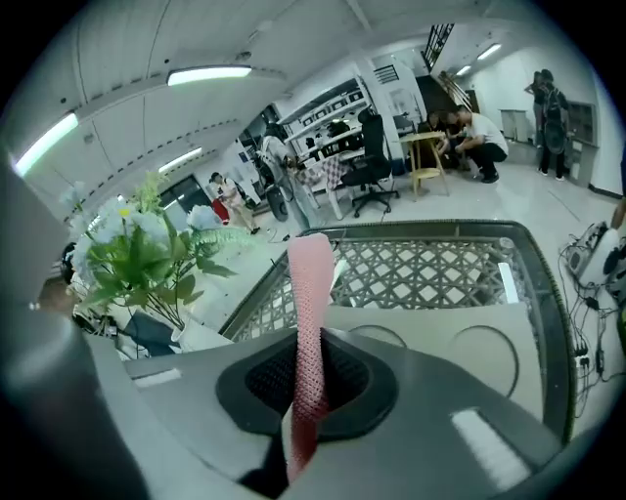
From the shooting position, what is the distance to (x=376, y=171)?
1397 mm

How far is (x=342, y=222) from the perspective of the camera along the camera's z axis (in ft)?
6.00

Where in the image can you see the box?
(441, 336)

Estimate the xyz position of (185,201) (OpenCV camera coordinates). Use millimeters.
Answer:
(-4265, -1712, 3869)

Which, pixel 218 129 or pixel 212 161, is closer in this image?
pixel 218 129

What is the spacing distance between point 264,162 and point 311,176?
55.7cm

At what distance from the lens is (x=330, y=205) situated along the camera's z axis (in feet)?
7.92

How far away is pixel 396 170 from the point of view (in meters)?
2.27

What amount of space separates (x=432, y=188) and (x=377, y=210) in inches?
32.79

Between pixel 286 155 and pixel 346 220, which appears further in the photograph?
pixel 346 220

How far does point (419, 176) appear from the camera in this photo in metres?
1.31

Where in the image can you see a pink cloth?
[311, 292]

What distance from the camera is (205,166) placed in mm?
3945

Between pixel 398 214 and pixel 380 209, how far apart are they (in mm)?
275

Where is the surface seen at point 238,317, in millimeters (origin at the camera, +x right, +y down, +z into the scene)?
(-189, 164, 331)

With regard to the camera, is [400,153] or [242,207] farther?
[242,207]

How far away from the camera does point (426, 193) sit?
1473 mm

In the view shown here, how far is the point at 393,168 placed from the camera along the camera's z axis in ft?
7.51

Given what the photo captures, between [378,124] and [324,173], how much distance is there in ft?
2.58
